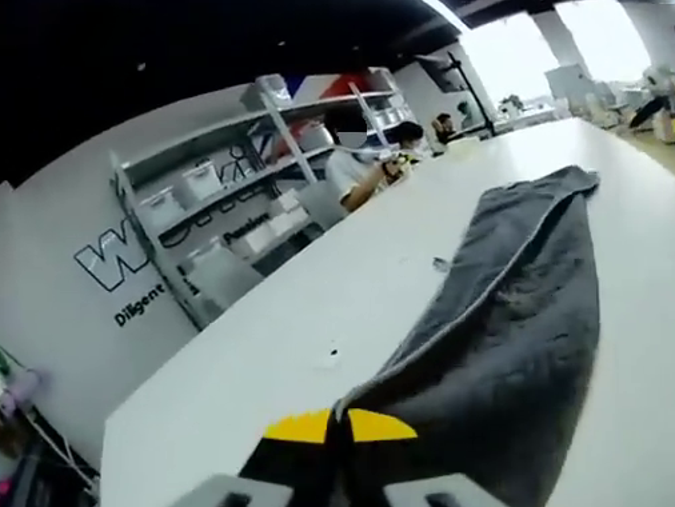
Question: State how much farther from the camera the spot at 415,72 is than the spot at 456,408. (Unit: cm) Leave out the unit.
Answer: 526.1

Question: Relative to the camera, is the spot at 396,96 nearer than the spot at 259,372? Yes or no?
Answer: No

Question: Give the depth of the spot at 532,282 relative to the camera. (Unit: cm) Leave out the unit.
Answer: 25.0

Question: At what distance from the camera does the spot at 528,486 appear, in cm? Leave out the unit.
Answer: 9.2

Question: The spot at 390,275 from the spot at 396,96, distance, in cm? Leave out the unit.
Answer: 553.9

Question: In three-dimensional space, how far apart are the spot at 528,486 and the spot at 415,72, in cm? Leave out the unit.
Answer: 709.5

